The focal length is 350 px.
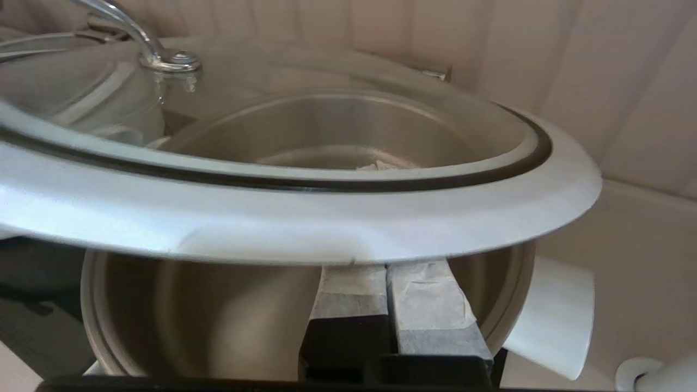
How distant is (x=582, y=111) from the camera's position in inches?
13.44

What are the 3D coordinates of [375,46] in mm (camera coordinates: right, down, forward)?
(31, -181, 418)

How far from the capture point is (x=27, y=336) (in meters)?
0.329

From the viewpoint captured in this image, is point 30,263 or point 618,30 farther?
point 30,263

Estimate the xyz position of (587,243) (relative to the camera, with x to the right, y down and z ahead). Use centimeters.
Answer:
(24.3, 4.7, 35.5)

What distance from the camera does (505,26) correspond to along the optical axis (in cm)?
33.0

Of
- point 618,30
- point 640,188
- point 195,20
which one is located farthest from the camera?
point 195,20

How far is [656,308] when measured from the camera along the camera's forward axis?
30.0 centimetres

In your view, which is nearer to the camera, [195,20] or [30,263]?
[30,263]

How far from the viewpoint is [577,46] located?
1.010 ft

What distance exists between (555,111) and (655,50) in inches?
3.49

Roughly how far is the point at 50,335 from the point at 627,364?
0.500 meters

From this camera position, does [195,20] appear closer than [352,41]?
No

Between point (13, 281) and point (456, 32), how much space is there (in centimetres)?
54.3

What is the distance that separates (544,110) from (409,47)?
0.160 m

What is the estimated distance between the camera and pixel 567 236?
36.2cm

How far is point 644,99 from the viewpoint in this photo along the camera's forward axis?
12.11 inches

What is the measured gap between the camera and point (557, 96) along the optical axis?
345 millimetres

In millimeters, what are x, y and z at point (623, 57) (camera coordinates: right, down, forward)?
(234, -120, 296)

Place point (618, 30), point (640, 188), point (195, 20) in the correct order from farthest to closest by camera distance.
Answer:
point (195, 20) → point (640, 188) → point (618, 30)

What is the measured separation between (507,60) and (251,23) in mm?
353

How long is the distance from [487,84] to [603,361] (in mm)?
275

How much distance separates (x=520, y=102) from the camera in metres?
0.367
